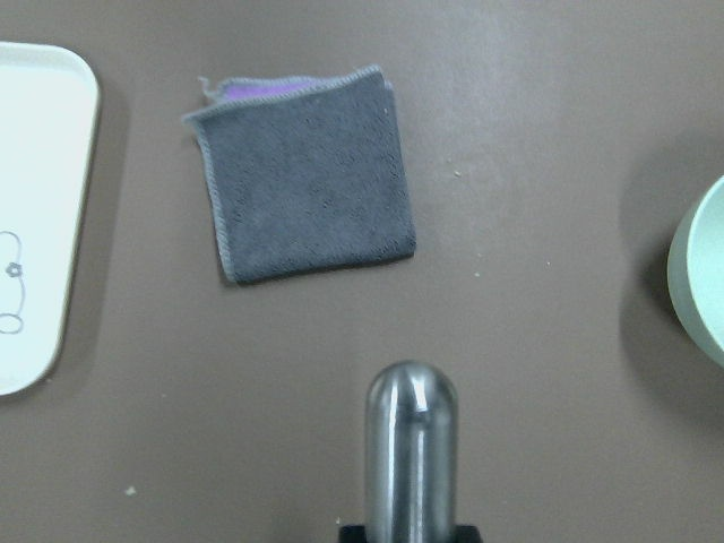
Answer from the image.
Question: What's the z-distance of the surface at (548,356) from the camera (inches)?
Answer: Estimated at 12.8 in.

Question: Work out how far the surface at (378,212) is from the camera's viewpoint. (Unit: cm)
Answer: The surface at (378,212) sits about 32.6 cm away.

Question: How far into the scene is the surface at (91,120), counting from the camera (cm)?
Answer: About 33.9 cm.

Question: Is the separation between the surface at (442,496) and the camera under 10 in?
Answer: yep

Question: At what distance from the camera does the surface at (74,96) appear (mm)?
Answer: That's 344 mm.

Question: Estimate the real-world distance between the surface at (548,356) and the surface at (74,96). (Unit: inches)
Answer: approx 13.7 in

